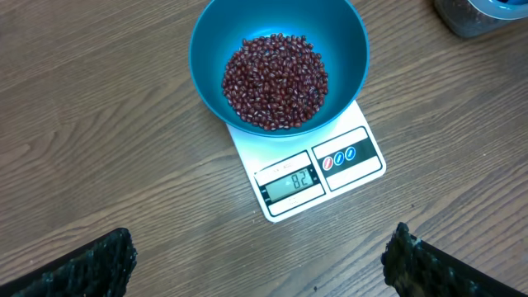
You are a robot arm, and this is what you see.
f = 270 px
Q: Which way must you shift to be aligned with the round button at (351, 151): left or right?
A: right
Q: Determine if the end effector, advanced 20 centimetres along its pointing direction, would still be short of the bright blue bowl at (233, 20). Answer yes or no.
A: yes
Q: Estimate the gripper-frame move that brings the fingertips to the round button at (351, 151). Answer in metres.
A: 0.101 metres right, then 0.067 metres down, then 0.209 metres forward
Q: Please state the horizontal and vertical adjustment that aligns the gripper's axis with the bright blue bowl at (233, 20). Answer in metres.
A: 0.034 metres left, then 0.070 metres up
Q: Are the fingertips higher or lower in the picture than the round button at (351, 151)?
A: lower
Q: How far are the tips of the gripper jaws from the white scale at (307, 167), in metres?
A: 0.221 metres
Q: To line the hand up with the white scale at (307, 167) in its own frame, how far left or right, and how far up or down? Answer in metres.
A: 0.049 metres right, then 0.084 metres down
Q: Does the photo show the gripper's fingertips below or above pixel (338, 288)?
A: above
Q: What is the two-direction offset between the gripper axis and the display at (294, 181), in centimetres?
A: 3.4 centimetres right, then 9.7 centimetres down
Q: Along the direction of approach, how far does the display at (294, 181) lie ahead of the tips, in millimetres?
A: 190 millimetres
